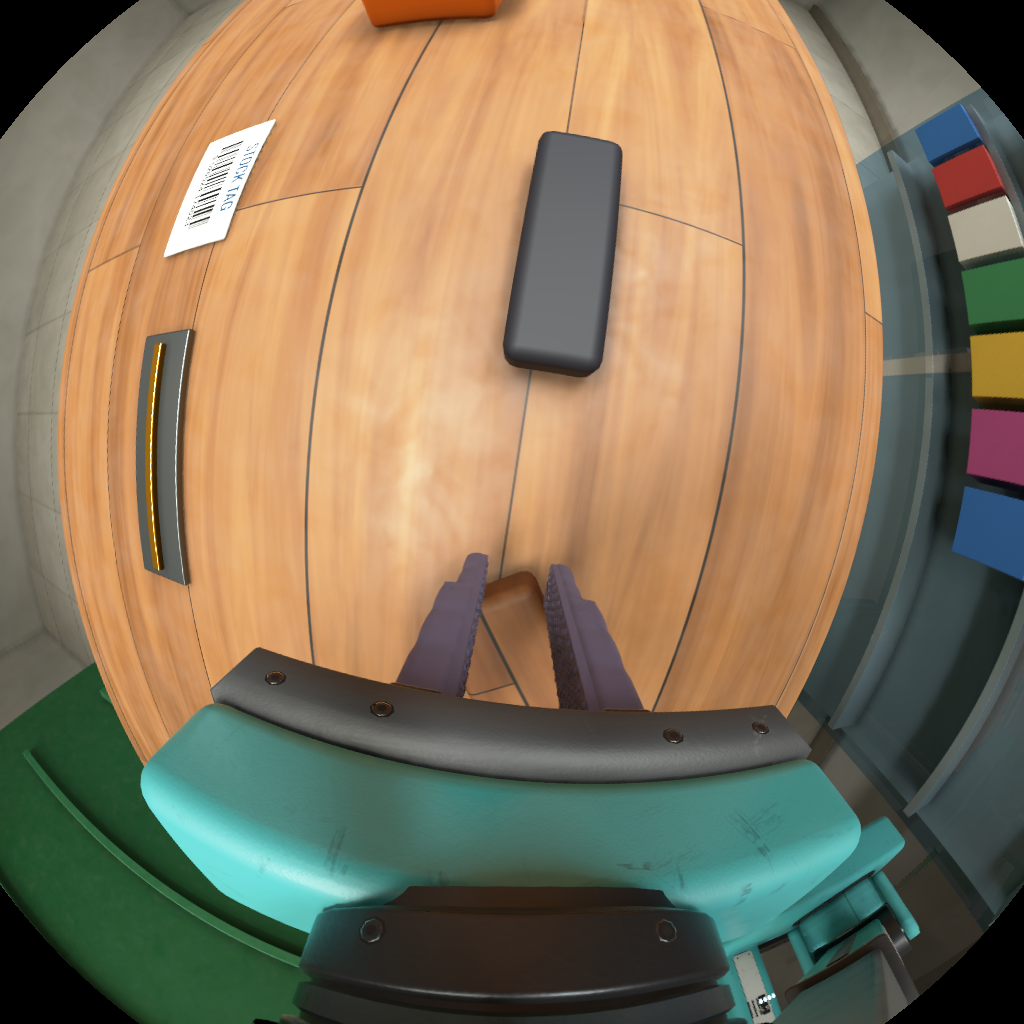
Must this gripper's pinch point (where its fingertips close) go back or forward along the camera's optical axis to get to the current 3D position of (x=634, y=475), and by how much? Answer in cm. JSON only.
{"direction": "forward", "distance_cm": 2.7}

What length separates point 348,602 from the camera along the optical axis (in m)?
0.252

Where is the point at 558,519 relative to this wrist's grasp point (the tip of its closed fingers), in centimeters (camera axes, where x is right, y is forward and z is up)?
(2.7, 3.3, 3.2)

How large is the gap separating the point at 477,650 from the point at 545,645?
4.1 cm

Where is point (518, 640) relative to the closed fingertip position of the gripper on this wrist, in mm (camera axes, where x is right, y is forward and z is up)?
(1, 12, -39)

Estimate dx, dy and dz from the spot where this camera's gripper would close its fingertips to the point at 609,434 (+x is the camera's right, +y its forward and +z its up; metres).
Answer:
(0.058, 0.022, 0.084)

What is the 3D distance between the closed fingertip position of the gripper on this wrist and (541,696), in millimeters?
87

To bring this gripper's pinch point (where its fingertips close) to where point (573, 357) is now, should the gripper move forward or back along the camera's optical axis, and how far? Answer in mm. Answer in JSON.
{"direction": "back", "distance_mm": 20}

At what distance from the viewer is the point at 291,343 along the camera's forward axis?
215mm

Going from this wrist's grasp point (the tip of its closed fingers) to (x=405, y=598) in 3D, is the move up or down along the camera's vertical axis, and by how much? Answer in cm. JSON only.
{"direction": "down", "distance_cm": 2.3}

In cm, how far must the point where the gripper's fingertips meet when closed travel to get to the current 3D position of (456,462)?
8.1

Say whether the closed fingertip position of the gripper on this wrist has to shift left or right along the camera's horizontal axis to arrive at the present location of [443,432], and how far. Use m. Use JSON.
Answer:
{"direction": "left", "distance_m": 0.044}

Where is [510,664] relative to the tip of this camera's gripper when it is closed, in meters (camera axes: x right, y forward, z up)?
(-0.003, 0.016, -0.057)

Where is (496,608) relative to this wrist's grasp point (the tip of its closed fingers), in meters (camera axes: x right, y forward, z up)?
(-0.011, 0.009, -0.019)

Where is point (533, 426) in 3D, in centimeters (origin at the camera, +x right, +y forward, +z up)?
(1.3, 22.7, 5.2)

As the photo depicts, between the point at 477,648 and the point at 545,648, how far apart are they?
41 mm

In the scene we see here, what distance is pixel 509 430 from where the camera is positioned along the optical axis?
22.7cm

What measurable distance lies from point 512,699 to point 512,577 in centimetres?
8.1

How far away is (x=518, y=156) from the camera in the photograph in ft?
0.609

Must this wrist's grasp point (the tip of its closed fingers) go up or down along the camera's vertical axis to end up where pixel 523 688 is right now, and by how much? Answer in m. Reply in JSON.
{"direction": "down", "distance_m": 0.075}
